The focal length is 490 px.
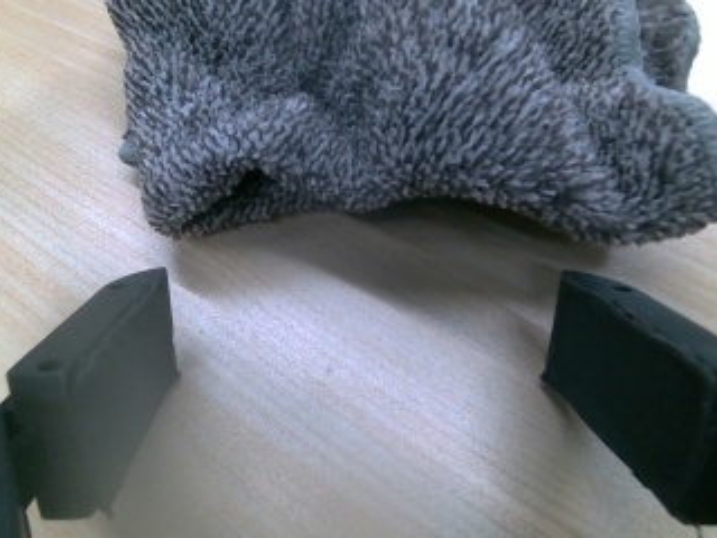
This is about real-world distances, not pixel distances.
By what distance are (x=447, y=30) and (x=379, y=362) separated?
2.60 inches

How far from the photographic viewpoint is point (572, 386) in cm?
8.7

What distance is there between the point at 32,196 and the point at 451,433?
0.382ft

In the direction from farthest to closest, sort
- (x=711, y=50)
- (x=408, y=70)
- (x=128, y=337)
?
(x=711, y=50), (x=408, y=70), (x=128, y=337)

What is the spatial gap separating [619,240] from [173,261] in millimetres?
95

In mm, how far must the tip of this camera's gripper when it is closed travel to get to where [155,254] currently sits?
49

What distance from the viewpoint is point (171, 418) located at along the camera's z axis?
96 millimetres

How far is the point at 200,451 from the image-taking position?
0.09 meters

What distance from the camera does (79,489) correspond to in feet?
0.20

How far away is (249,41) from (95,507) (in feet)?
0.32

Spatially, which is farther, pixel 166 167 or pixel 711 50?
pixel 711 50

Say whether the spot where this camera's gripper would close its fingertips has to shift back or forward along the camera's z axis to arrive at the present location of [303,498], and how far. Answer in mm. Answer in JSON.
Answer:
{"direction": "back", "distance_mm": 22}

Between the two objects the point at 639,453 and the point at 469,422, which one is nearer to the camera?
the point at 639,453

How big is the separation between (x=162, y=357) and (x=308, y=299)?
0.04m

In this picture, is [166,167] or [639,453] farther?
[166,167]

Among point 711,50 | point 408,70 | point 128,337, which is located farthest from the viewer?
point 711,50

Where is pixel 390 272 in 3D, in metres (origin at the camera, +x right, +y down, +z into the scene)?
(0.007, 0.001, 0.116)

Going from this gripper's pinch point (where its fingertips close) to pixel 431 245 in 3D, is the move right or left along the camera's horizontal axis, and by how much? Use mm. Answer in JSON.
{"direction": "right", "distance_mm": 18}

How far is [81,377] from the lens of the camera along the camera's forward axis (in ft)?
0.19

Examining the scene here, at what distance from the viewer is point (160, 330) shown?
81 millimetres

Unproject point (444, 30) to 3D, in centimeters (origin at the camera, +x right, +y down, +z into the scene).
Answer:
(1.5, -4.3, 9.0)

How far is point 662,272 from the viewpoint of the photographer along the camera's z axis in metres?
0.12

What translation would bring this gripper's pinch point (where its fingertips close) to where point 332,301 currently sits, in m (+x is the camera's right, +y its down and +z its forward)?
(-0.005, 0.001, -0.002)

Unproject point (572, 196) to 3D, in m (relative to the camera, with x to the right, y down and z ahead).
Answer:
(0.039, -0.013, 0.093)

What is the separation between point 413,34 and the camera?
0.299ft

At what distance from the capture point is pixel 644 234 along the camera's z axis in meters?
0.10

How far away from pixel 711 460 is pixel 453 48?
0.07 meters
